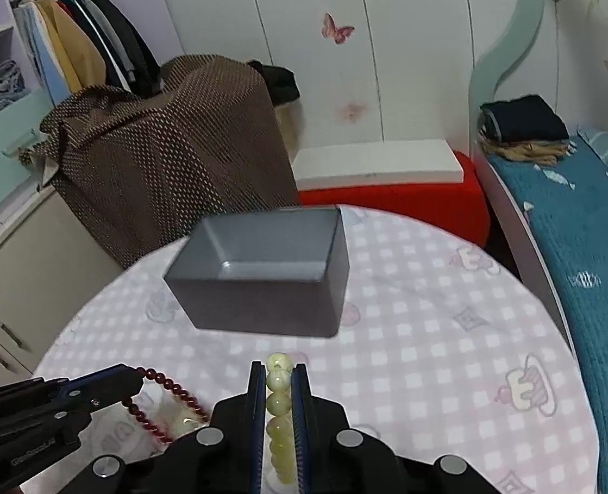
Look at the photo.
Who is nearer to the camera, the surface at (402,359) or the brown dotted cover at (168,154)? Reply in plain English.
Answer:
Of the surface at (402,359) and the brown dotted cover at (168,154), the one in front from the camera's view is the surface at (402,359).
Who is nearer to the camera, the surface at (521,75) or the surface at (345,321)? Reply in plain English.
Answer:
Of the surface at (521,75) and the surface at (345,321), the one in front from the camera's view is the surface at (345,321).
Who is nearer to the camera, the surface at (197,153) or the surface at (275,412)? Reply in plain English.
Answer:
Of the surface at (197,153) and the surface at (275,412), the one in front from the camera's view is the surface at (275,412).
